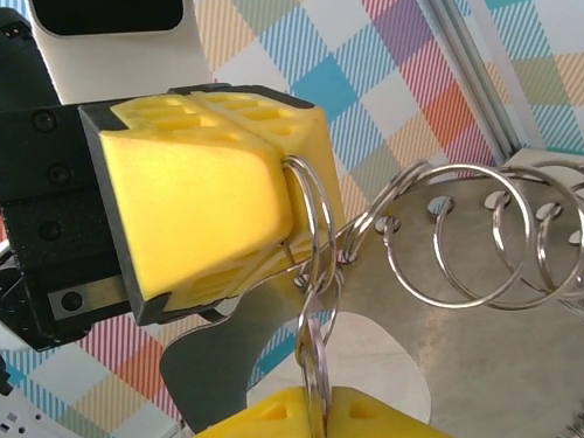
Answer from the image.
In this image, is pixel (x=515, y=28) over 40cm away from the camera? Yes.
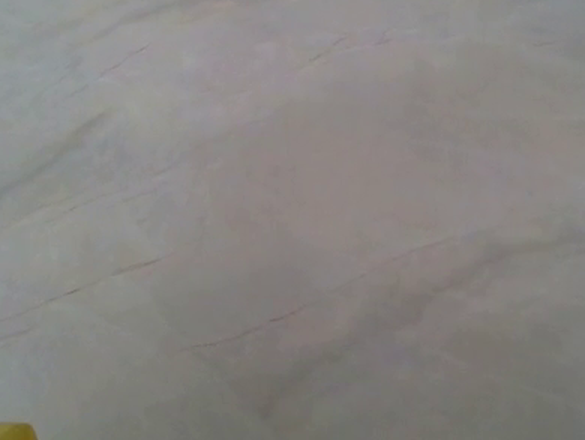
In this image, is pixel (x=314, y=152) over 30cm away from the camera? No.
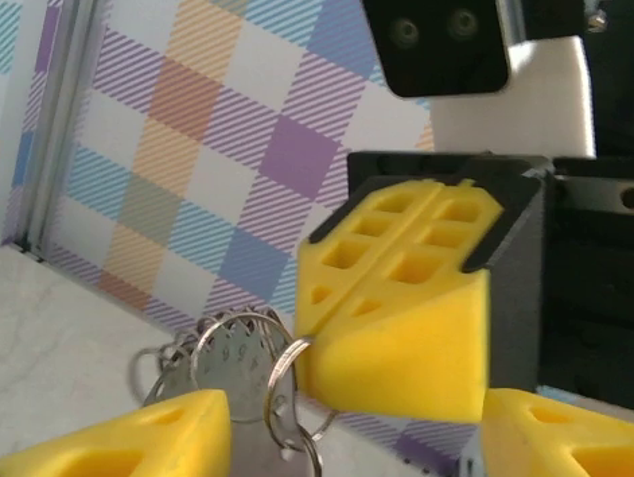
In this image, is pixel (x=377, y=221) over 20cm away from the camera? No.
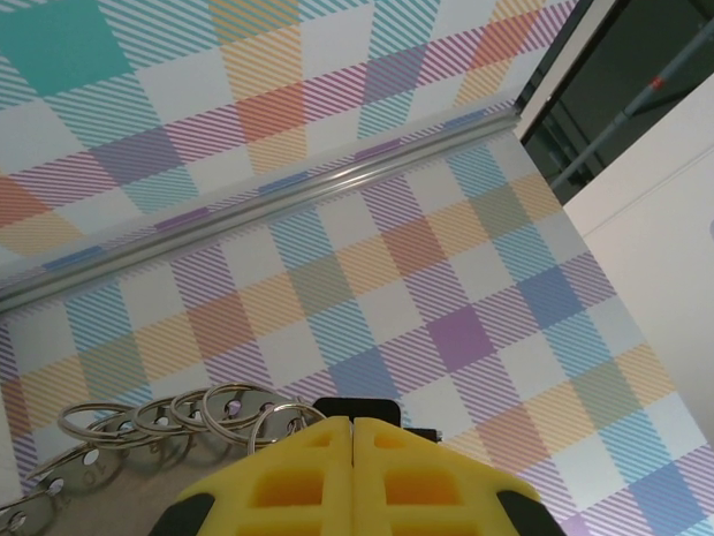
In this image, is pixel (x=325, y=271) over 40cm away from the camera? Yes.
